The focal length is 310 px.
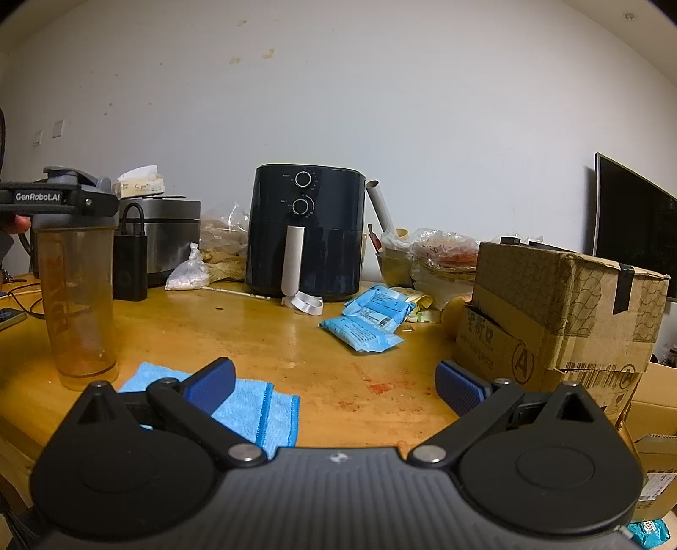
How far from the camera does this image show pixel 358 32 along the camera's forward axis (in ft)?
3.10

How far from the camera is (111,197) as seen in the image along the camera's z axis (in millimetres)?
211

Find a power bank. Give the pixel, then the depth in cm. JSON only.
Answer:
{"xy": [130, 267], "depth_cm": 51.5}

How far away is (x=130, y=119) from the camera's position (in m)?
1.02

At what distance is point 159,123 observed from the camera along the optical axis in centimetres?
102.7

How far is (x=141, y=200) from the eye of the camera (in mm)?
558

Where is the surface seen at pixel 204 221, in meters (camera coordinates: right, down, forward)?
(-0.418, -0.203, 0.918)

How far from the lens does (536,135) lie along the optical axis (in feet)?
3.27

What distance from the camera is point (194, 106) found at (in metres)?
1.01

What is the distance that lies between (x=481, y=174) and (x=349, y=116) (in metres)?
0.54

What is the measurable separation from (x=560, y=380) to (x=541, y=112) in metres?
1.32

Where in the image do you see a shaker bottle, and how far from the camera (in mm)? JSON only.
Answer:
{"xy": [78, 305], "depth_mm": 212}

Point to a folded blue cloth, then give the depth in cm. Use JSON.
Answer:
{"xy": [254, 406], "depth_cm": 24.6}

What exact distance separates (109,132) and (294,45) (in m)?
0.91

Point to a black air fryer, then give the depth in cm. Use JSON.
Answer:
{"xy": [305, 233], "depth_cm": 63.6}

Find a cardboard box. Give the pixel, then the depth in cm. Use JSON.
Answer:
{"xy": [563, 305], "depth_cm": 18.5}

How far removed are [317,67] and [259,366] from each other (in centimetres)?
111.2

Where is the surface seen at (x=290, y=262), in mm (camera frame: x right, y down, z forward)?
(-87, -44, 597)

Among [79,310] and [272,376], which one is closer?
[79,310]

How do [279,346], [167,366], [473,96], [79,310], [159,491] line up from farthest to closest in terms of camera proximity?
[473,96] → [279,346] → [167,366] → [79,310] → [159,491]

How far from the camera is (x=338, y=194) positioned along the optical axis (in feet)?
2.12

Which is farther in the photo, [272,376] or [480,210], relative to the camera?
[480,210]

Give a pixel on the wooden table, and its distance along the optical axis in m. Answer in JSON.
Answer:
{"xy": [262, 339], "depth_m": 0.439}
